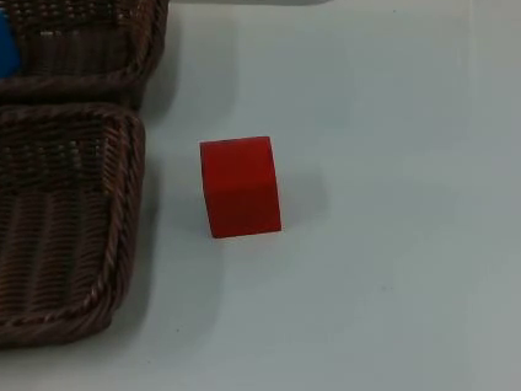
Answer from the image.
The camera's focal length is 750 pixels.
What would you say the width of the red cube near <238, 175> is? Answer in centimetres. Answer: 4.7 cm
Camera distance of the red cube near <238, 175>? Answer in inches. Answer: 19.5 in
